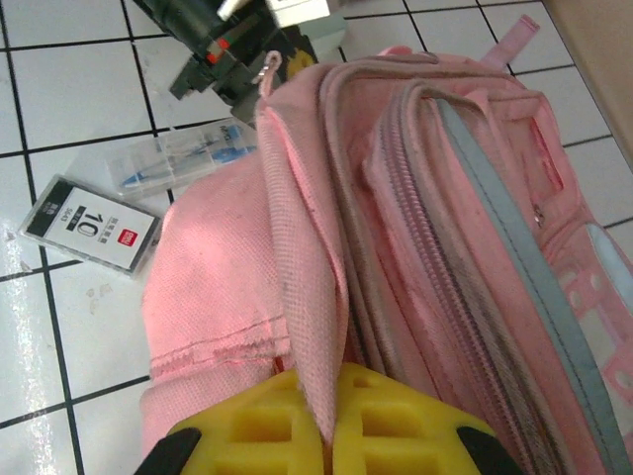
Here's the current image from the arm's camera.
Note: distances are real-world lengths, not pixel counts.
What is the Euclidean distance between the point at (481, 332) and the point at (313, 364)? Round it. about 6 cm
Which one's further back, the point at (313, 364) or the point at (481, 332)? the point at (481, 332)
How much is the distance from the point at (314, 404) to the point at (472, 172)? Round it. about 9 cm
Report the depth value at the point at (78, 234). Round it. about 30 cm
